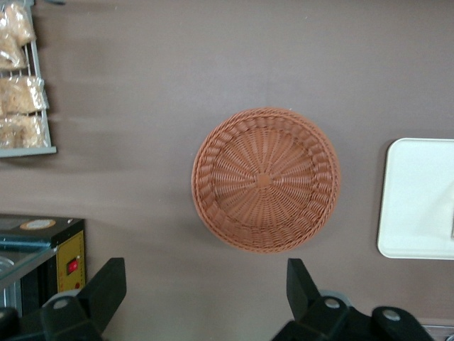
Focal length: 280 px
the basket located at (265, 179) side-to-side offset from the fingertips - right by 9.2 cm
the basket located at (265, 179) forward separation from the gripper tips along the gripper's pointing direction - 42.0 cm
